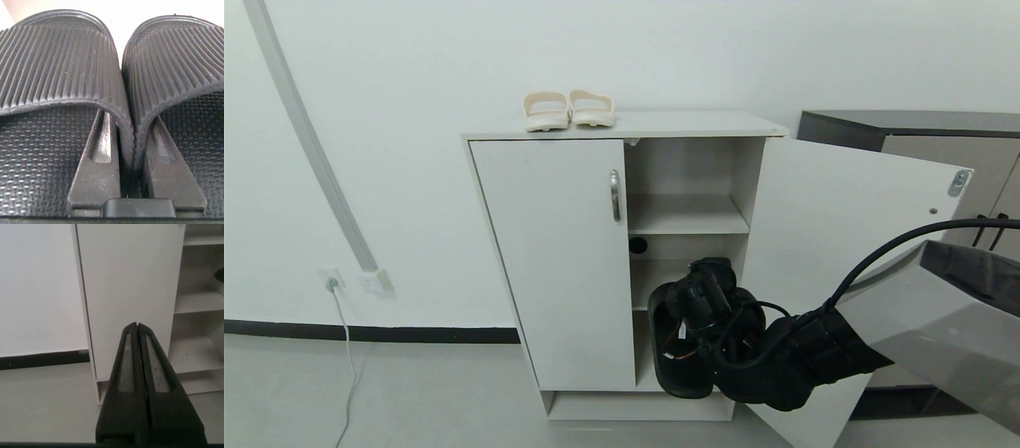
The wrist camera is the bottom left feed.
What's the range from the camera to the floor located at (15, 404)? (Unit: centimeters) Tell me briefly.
The floor located at (15, 404) has a depth from the camera of 74cm.

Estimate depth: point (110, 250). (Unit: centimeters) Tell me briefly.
Point (110, 250) sits 43cm from the camera.

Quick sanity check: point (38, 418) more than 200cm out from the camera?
no

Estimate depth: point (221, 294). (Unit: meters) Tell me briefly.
In camera coordinates, point (221, 294) has a depth of 0.68m.

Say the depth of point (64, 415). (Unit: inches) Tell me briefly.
The camera sees point (64, 415) at a depth of 28in.

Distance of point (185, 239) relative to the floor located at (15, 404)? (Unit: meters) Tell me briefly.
The distance separating the floor located at (15, 404) and point (185, 239) is roughly 0.76m.

